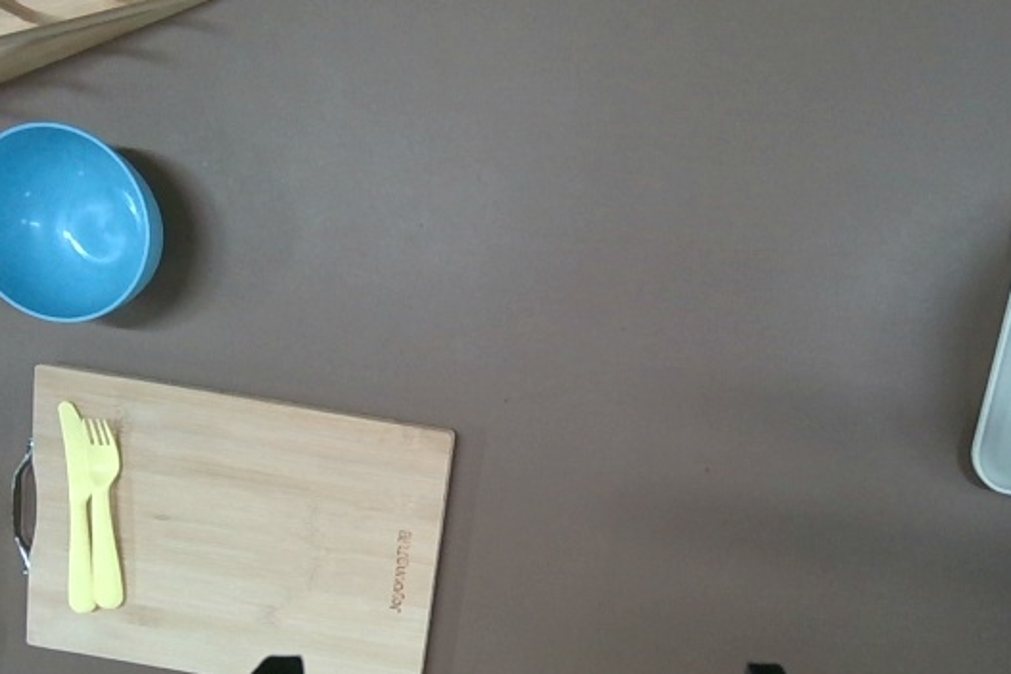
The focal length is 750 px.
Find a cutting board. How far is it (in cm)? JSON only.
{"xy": [279, 525], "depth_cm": 59.2}
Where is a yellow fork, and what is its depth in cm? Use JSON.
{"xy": [102, 452], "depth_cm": 57.9}
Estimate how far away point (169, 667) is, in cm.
61.7
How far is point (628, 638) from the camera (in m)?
0.616
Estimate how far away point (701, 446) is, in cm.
58.9
